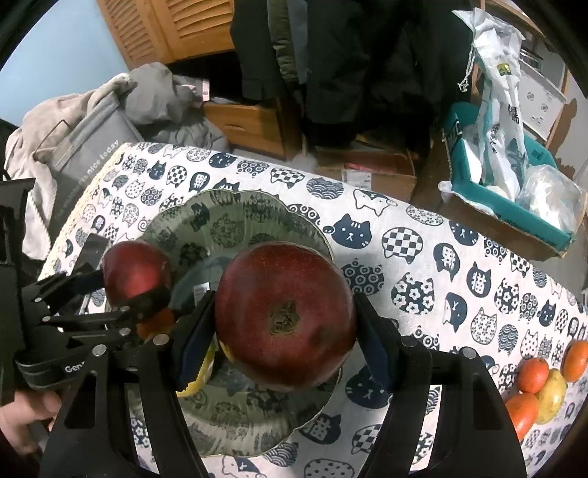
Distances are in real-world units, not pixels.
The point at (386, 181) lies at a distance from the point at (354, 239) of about 39 cm.
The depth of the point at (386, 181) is 52 cm.
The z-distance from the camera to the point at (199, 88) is 66 cm.
